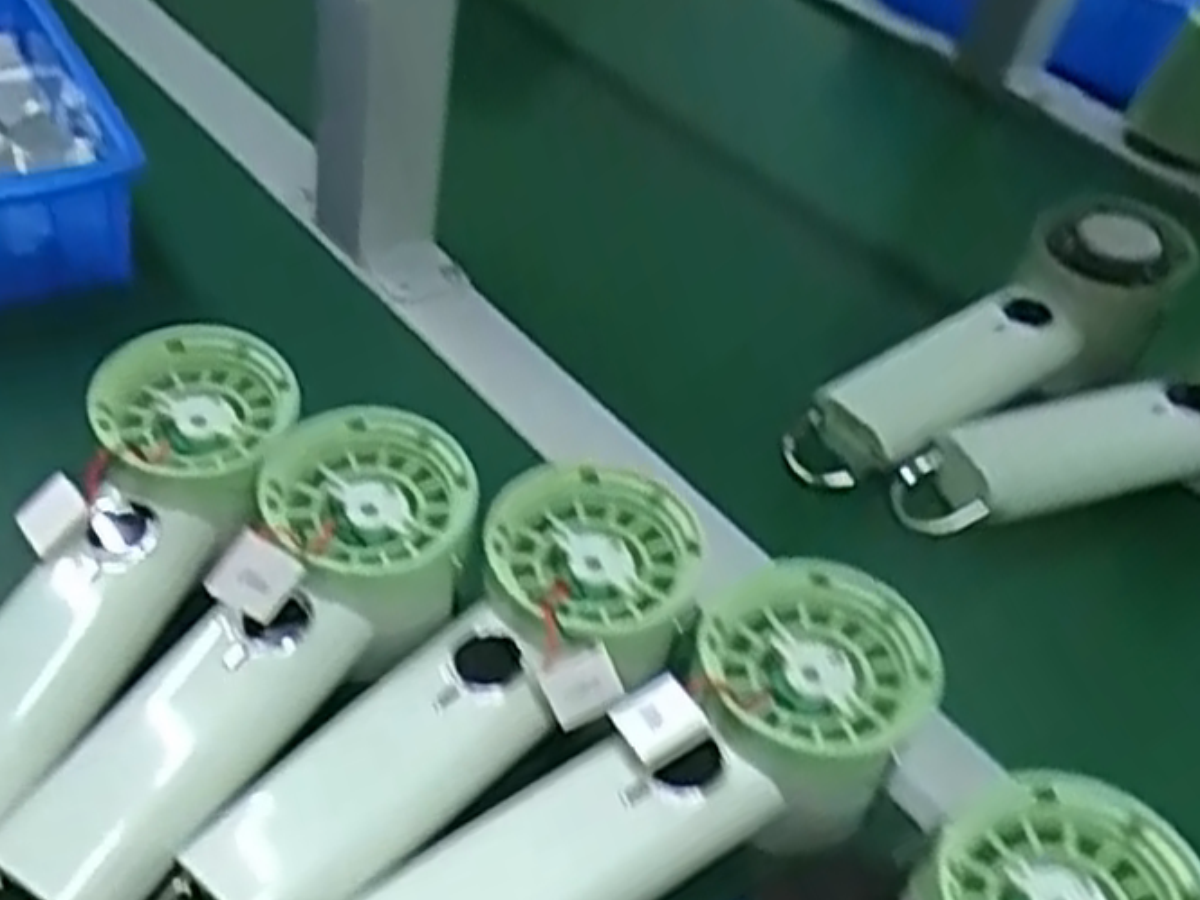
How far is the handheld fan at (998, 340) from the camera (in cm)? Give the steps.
Edge pixels: (817, 490), (1172, 217)
True span ≈ 18.1 cm
Span in the image = √((1172 − 817)² + (490 − 217)²) = 448 px
Focal length ≈ 1260 px
Depth = focal length × true span / span in the image = 1260 × 18.1 / 448 = 50.9 cm
